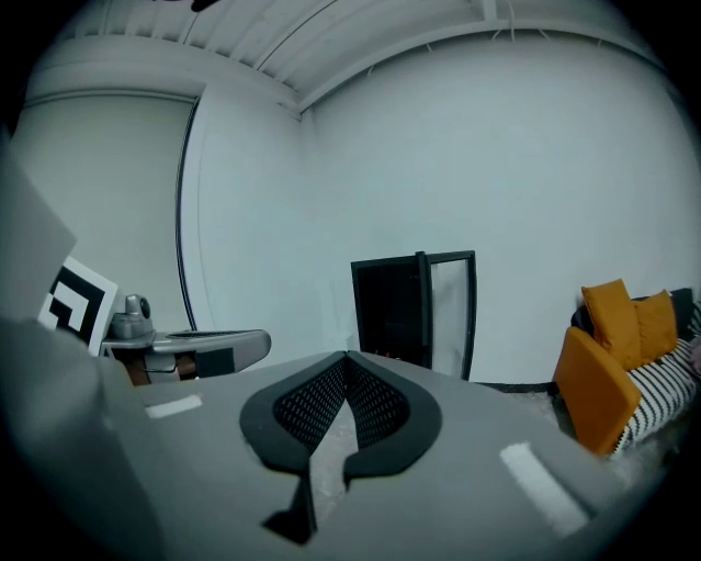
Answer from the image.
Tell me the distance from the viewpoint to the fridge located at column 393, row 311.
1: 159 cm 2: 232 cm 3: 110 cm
3
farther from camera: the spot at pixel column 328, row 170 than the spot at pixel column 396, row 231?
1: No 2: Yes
2
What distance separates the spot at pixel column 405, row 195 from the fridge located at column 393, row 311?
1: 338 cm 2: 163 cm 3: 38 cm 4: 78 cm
4
